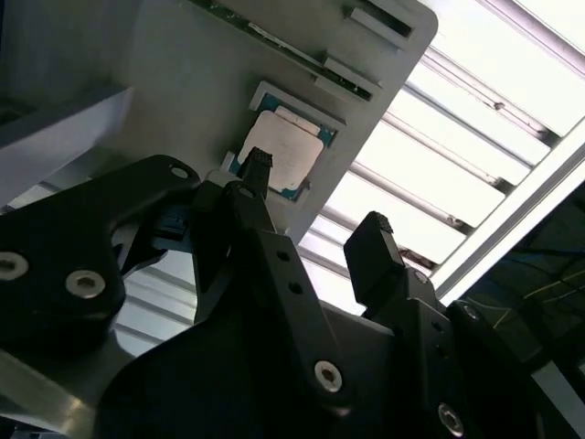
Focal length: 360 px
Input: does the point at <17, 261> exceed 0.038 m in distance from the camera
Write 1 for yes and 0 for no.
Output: 1
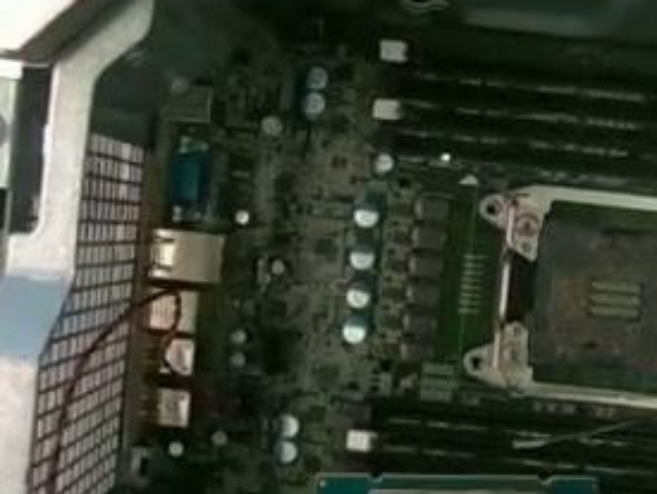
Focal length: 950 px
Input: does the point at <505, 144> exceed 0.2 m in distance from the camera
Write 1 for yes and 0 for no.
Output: 1
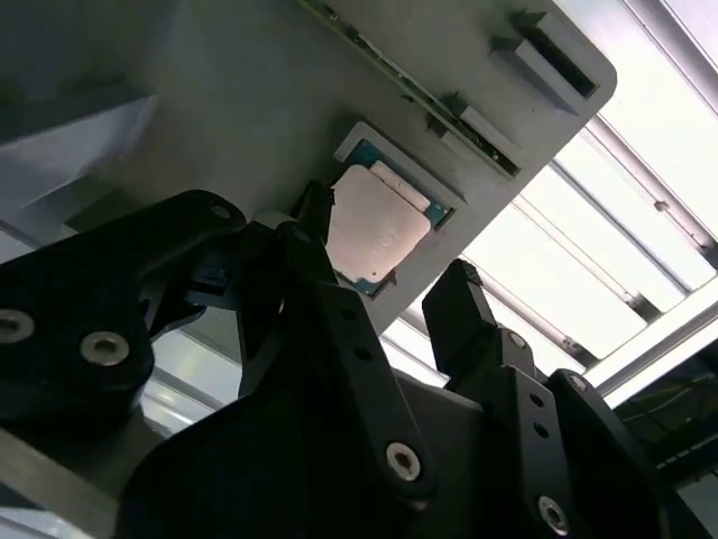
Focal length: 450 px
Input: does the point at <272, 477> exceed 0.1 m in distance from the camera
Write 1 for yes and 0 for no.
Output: 0
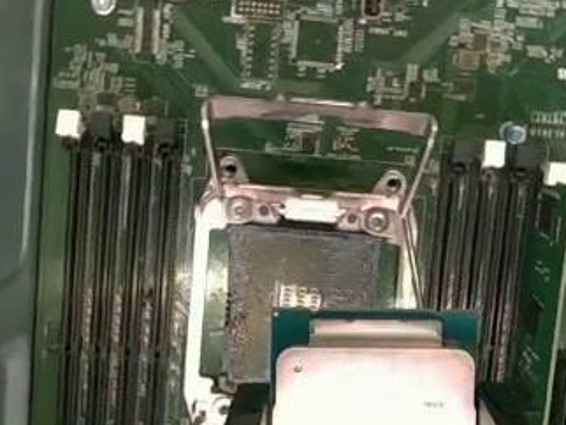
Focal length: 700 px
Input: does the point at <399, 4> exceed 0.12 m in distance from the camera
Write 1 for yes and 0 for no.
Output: 1
